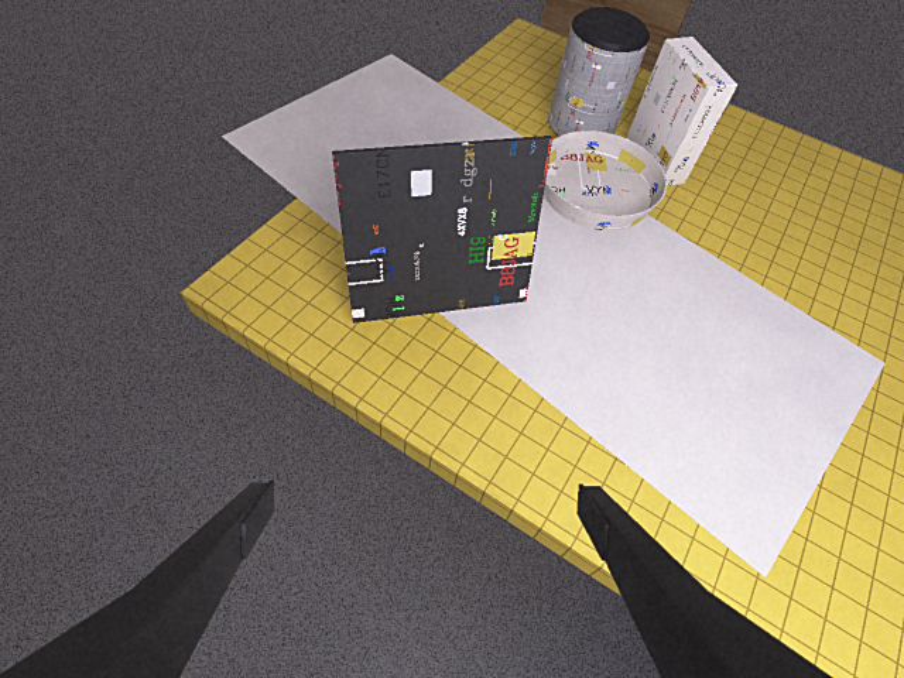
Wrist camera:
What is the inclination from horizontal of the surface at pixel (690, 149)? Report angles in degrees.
90

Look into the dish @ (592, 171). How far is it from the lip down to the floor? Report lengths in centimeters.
2

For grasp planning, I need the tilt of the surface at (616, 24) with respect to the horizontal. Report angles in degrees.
0

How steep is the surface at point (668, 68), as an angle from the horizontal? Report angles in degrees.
90

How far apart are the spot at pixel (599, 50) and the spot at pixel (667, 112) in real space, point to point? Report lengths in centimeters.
9

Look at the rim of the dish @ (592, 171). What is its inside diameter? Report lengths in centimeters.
12

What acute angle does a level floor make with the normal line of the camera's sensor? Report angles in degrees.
56

